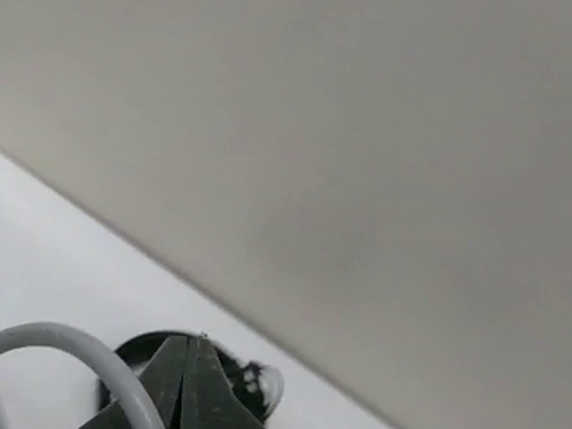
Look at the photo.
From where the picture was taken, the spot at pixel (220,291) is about 78.9 cm away.
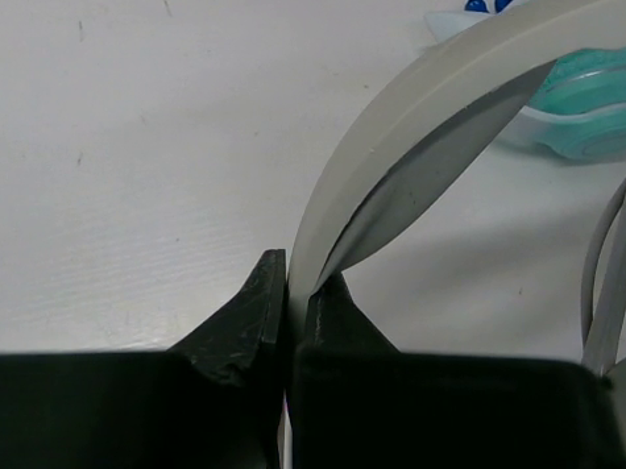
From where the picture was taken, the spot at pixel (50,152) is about 34.8 cm away.
